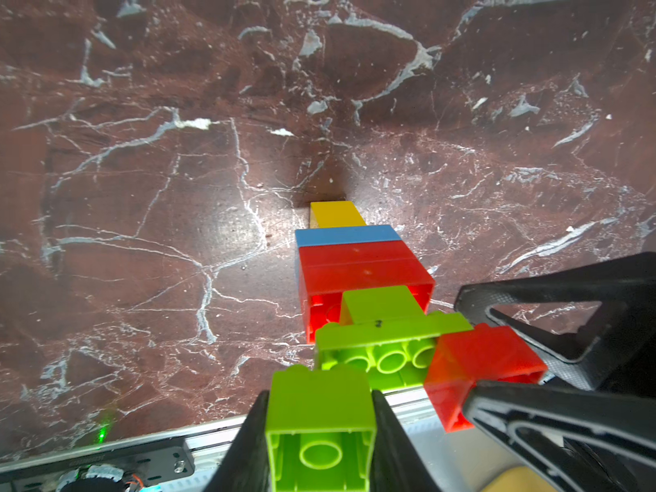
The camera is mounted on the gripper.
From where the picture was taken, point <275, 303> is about 25.3 cm away.
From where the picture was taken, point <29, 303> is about 20.0 cm away.
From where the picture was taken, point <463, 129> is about 21.0 cm away.
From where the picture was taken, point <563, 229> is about 28.7 cm away.
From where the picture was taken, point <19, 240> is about 17.8 cm away.
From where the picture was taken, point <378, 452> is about 7.7 cm away.
